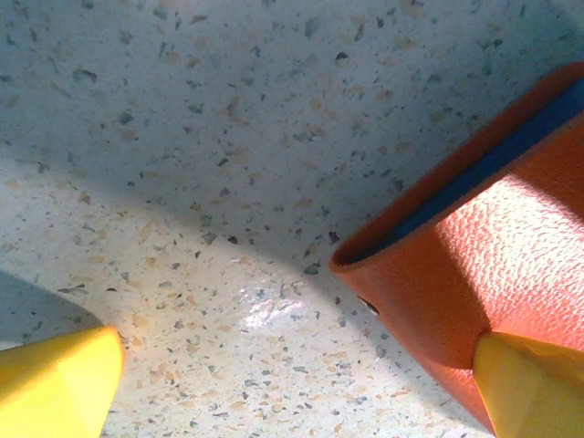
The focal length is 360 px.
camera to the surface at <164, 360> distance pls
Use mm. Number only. 97
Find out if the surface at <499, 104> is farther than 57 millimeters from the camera yes
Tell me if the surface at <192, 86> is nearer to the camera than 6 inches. yes
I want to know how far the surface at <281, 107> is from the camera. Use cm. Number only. 7.5
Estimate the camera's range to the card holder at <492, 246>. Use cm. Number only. 7.3
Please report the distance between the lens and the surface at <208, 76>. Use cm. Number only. 7.2
